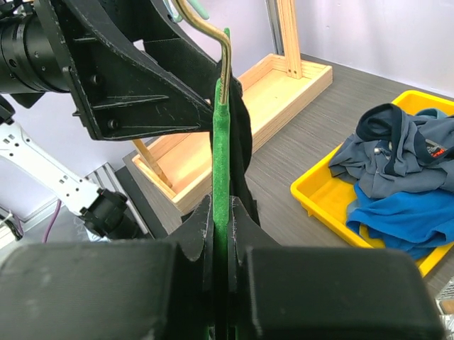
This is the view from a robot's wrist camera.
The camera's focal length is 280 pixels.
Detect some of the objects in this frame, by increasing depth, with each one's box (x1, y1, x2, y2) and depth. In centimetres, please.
blue cloth: [346, 183, 454, 259]; 40.5 cm
gray clothing: [329, 104, 454, 198]; 47.0 cm
yellow plastic bin: [291, 91, 454, 276]; 56.1 cm
wooden rack: [133, 0, 333, 214]; 85.3 cm

